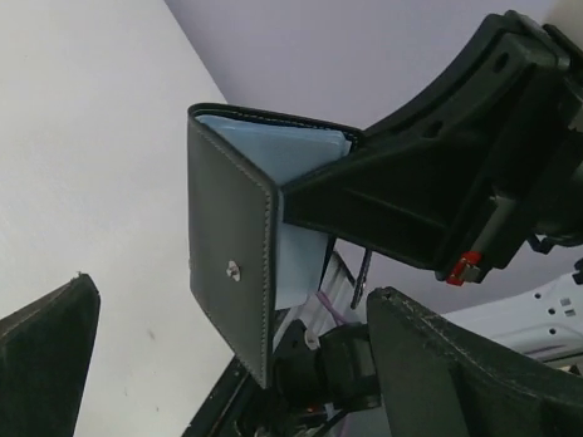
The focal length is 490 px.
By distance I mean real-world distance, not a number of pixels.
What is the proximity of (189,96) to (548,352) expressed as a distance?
0.526 metres

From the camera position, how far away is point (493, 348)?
9.7cm

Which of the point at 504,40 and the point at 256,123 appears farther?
the point at 256,123

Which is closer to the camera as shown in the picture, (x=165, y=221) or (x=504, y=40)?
(x=504, y=40)

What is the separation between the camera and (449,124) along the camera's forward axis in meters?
0.193

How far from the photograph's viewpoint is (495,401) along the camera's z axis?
0.073 meters

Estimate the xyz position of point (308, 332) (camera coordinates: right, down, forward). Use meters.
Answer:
(0.022, 0.156, 0.673)

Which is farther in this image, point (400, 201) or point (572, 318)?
point (572, 318)

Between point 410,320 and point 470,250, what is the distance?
0.110 metres

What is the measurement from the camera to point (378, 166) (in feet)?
0.693

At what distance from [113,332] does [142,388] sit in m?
0.057

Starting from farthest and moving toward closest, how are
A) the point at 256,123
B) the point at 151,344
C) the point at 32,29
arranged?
the point at 32,29
the point at 151,344
the point at 256,123

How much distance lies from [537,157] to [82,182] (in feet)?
1.301

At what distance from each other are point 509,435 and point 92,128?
0.507 meters

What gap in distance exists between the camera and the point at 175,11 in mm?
759

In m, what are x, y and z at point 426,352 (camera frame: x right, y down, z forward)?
(0.027, 0.027, 0.101)

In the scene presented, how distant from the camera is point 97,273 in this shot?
0.432 m

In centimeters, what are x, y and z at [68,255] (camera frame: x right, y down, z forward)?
(-19.5, 3.2, 41.4)

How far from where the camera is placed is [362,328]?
52.0 centimetres

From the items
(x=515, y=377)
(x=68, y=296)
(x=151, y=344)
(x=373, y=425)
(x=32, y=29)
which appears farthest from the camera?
(x=373, y=425)

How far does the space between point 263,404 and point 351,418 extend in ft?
0.669

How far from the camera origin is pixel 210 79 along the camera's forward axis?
0.745 metres

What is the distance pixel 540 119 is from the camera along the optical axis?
18.5 cm
